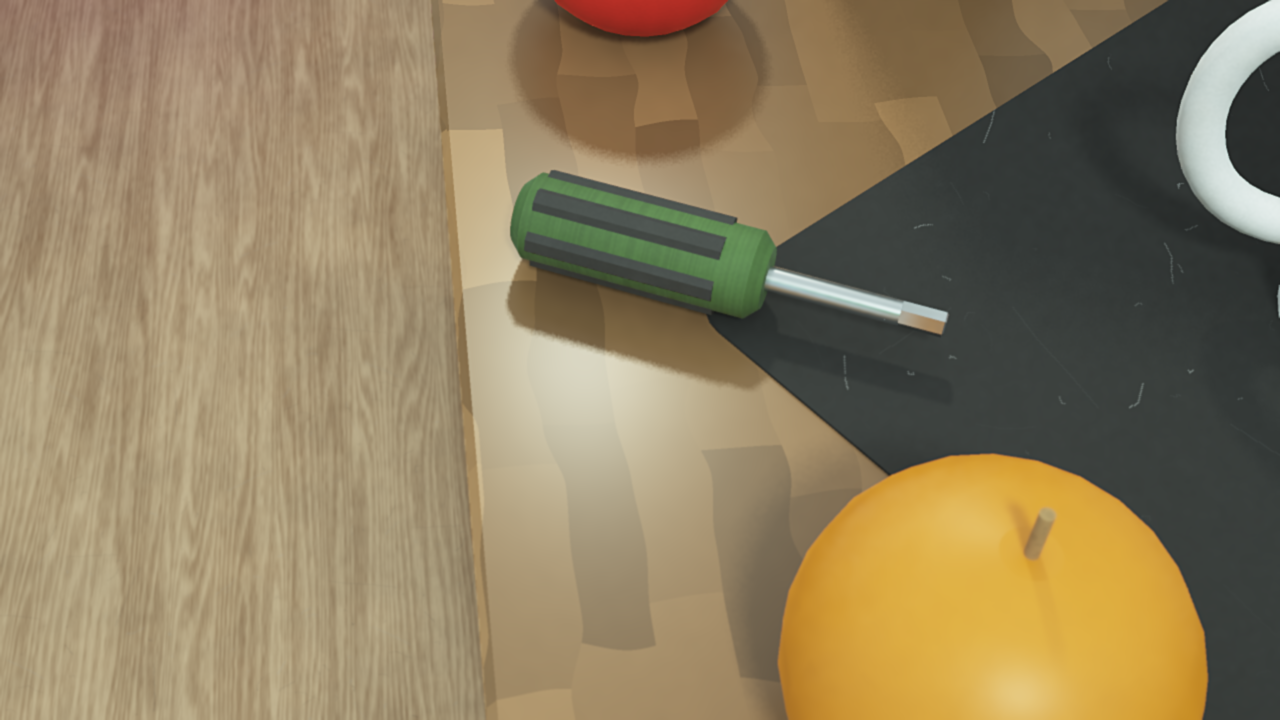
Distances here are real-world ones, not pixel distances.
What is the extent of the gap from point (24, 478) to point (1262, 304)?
956mm

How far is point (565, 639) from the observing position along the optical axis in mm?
295

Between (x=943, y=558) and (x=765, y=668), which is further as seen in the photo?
(x=765, y=668)

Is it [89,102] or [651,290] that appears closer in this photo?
[651,290]

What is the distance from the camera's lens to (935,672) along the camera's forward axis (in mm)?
229

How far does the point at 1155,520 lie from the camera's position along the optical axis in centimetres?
31.9

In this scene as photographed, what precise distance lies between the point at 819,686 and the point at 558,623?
0.07 m

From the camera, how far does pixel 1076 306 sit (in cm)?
35.8

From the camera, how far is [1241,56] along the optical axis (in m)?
0.32

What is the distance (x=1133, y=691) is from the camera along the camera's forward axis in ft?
0.75

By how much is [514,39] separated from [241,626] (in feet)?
2.36

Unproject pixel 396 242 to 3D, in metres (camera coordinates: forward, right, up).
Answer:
(1.285, -0.201, 0.097)

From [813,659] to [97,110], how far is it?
1269 millimetres

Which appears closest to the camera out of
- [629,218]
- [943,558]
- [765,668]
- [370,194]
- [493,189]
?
[943,558]

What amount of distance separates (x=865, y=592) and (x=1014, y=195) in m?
0.17

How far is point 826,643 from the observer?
24.2 cm

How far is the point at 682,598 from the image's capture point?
0.30 metres

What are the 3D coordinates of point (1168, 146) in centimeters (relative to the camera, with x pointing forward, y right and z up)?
(39.7, 13.5, 5.4)

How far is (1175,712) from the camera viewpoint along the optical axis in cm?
23.4

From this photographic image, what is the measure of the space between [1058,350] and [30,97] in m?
1.24

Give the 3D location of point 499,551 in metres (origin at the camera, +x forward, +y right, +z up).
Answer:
(0.308, -0.028, -0.038)

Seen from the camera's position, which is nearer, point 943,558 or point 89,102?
point 943,558

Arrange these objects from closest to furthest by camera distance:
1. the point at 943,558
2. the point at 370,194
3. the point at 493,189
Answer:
the point at 943,558
the point at 493,189
the point at 370,194
